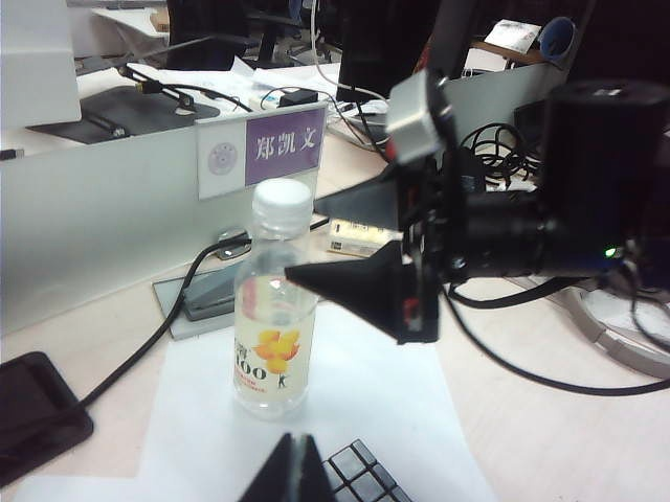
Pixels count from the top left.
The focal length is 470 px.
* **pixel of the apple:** Not in frame
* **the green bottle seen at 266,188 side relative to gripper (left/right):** Not in view
* **white cap position in the image:** 283,202
* **bottle in view:** Yes
